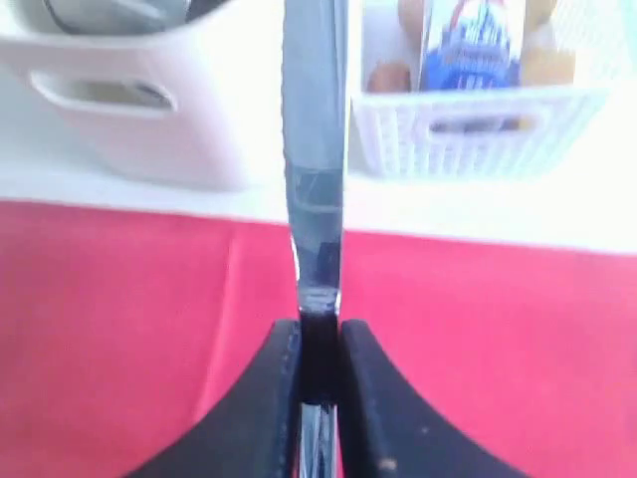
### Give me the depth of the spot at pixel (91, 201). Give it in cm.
35.8 cm.

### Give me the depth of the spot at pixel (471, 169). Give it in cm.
30.9 cm.

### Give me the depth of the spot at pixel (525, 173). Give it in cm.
30.9 cm.

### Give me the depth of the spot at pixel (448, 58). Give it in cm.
26.5 cm.

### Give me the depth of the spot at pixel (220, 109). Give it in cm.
26.4 cm.

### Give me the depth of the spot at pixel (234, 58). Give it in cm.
23.5 cm.

